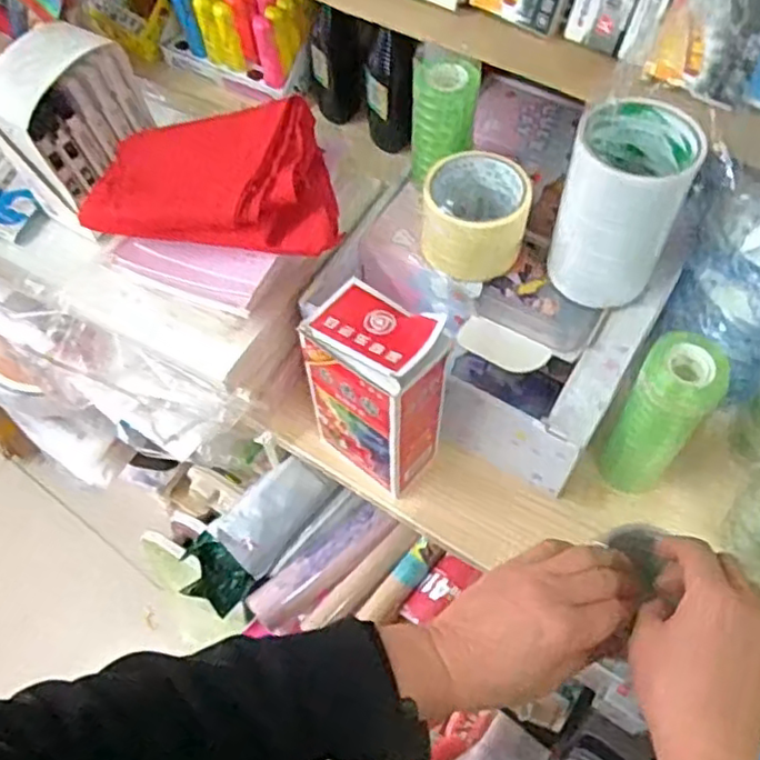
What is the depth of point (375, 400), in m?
0.540
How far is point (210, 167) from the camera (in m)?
0.596
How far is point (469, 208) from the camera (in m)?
0.597
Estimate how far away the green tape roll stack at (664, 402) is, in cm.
57.7
